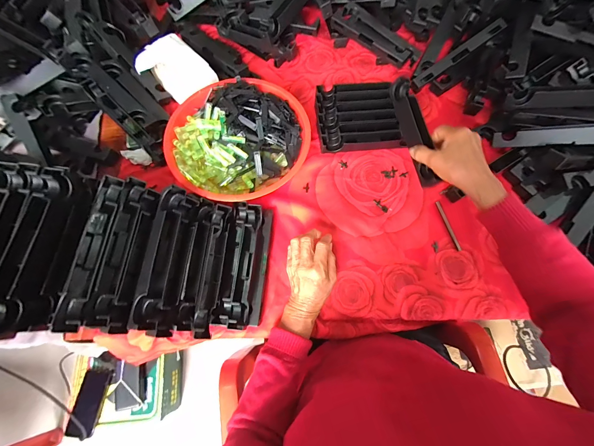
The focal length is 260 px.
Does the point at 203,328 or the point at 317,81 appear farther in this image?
the point at 317,81

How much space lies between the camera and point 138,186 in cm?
37.1

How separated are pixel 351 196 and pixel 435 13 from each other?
47.3cm

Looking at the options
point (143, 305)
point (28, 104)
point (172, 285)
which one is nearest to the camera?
point (143, 305)

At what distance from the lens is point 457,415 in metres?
0.218

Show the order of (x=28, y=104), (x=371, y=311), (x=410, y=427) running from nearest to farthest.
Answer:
(x=410, y=427), (x=371, y=311), (x=28, y=104)

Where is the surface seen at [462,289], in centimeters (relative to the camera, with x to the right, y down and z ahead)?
(28.7, 11.5, 45.1)

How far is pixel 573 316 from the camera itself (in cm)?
29.7

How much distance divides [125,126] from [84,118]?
0.129m

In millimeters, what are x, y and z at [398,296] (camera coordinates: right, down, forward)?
(173, 124, 443)

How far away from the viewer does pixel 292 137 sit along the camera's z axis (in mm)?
471

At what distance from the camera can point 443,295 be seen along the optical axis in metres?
0.442

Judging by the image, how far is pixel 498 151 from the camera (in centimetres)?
53.7

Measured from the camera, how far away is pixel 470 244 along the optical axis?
0.476 meters

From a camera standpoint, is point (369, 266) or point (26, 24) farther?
point (26, 24)

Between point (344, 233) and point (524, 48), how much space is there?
0.505 m

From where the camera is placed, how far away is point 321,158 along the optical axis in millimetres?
523

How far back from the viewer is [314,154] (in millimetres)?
529

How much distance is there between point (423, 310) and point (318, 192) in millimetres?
273

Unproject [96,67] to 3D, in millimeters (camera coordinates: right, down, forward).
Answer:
(-393, -304, 512)

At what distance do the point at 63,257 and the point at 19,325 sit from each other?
0.082m

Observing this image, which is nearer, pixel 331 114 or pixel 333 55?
pixel 331 114

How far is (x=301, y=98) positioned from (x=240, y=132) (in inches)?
7.31
